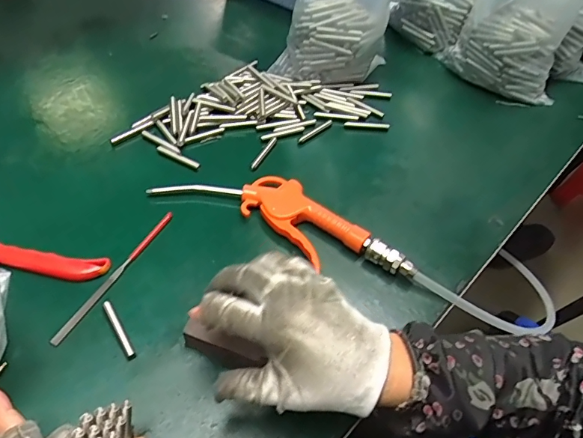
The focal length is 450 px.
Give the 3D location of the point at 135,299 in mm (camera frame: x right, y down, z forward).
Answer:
(-140, 72, 401)

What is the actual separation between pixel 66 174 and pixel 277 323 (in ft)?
1.167

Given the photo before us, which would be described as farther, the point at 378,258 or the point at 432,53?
the point at 432,53

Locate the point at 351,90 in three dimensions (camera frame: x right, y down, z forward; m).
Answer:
(0.086, -0.183, 0.638)

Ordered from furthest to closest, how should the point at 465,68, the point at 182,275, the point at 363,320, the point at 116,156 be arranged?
the point at 465,68 > the point at 116,156 > the point at 182,275 > the point at 363,320

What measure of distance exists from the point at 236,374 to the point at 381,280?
0.630 feet

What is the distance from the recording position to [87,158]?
20.55 inches

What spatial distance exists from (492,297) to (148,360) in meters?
1.071

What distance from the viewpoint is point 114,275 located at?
412mm

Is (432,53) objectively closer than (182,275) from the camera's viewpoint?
No

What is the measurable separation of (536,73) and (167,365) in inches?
24.05

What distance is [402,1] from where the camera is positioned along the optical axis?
710mm

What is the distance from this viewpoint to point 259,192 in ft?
1.545

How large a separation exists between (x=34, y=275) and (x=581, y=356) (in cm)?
45.0

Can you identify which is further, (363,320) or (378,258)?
(378,258)

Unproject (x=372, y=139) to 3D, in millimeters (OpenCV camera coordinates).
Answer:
(105, -103, 577)

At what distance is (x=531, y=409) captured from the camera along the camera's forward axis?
299mm

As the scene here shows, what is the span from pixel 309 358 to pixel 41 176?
391 mm

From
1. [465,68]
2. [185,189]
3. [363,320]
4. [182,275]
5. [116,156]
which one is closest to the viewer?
[363,320]

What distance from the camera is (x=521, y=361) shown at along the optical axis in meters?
0.314

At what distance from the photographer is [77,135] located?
538mm

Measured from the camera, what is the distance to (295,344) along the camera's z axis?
27.9 cm

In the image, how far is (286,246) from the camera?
452 mm
